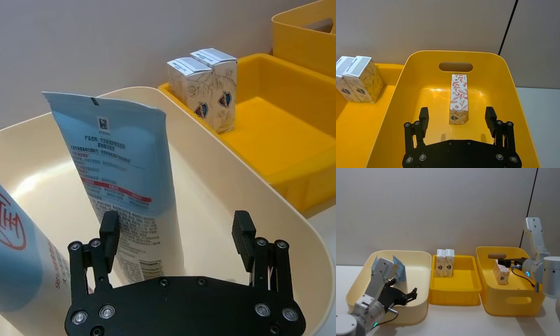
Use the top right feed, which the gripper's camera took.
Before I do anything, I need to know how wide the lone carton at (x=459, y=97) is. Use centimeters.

Just about 3.6 centimeters.

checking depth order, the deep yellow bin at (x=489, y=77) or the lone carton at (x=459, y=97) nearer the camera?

The lone carton, by the look of it.

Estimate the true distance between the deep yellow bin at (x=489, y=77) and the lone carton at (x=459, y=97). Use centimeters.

About 10.2 centimeters apart.

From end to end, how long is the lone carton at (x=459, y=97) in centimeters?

Around 11.5 centimeters long.

